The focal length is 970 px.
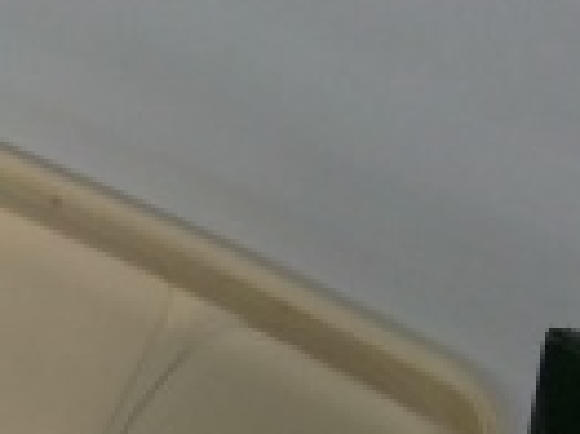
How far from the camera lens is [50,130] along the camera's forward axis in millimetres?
176

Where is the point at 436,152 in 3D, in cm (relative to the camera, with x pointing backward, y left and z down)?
(-18.0, -2.4, -1.1)

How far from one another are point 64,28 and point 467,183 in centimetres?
7.8

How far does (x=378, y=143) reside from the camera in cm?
18.0

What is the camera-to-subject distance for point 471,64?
0.185 meters

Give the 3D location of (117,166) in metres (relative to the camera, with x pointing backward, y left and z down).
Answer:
(-0.175, 0.032, -0.009)

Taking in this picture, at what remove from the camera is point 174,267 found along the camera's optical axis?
167 mm

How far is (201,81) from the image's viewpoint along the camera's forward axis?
0.180 metres

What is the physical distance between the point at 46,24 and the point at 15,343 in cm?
6.1

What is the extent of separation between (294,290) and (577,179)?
0.054 metres

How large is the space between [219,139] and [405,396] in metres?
0.056

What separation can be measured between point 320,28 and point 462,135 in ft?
0.104

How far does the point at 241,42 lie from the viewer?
18.3cm

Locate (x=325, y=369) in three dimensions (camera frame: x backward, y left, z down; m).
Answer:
(-0.166, -0.005, 0.026)

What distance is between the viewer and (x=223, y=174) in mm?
176

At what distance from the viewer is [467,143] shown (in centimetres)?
18.1

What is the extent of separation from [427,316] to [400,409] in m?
0.017

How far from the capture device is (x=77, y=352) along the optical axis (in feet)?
0.535
